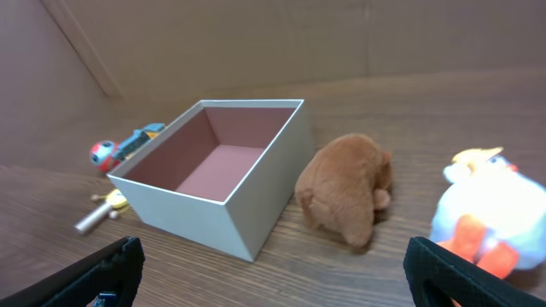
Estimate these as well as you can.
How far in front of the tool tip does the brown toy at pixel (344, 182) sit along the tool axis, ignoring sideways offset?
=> The brown toy at pixel (344, 182) is 5.9 inches ahead.
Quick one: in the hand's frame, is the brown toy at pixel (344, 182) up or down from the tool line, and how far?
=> The gripper's vertical error to the brown toy at pixel (344, 182), expressed in its own frame, is 2.4 inches down.
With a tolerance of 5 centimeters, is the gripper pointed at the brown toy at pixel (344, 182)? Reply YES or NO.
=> NO.
